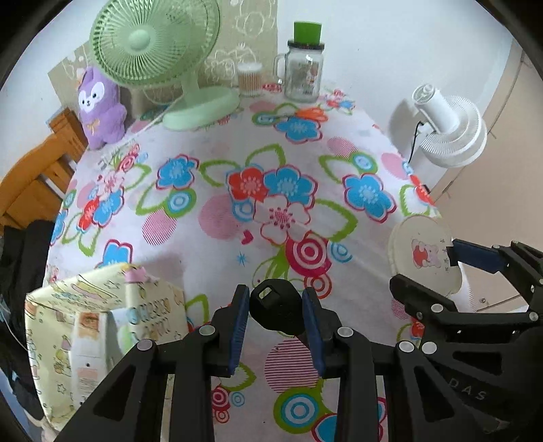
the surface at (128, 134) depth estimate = 0.357 metres.
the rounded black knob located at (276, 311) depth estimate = 0.118 metres.
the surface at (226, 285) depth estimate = 0.213 metres.
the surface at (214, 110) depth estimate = 0.345 metres.
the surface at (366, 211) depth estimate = 0.254 metres.
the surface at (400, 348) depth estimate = 0.063 metres.
